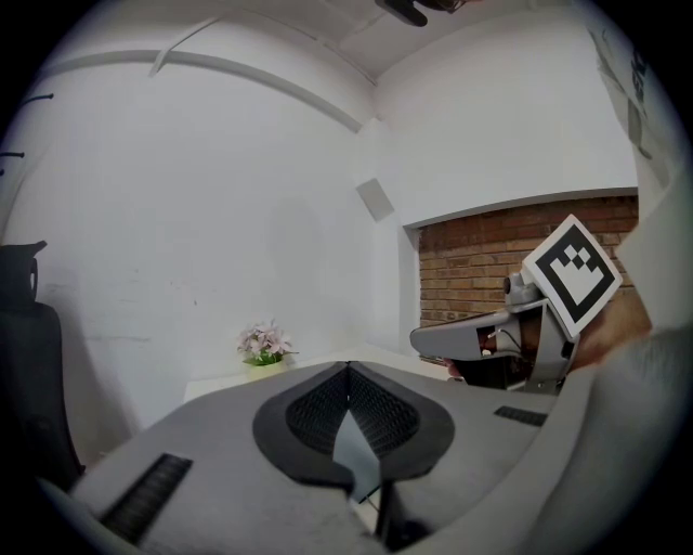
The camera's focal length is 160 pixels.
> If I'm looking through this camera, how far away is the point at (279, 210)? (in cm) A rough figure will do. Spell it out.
sixty-three centimetres
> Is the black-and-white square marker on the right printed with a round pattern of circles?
No, its pattern is made of squares.
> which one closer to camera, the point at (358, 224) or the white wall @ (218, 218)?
the white wall @ (218, 218)
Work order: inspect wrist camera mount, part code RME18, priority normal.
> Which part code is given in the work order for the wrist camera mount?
The part code given is RME18.
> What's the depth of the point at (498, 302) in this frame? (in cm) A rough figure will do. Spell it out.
sixty-four centimetres
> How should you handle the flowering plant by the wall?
Gently, without crushing the petals.
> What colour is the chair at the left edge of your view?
Black.
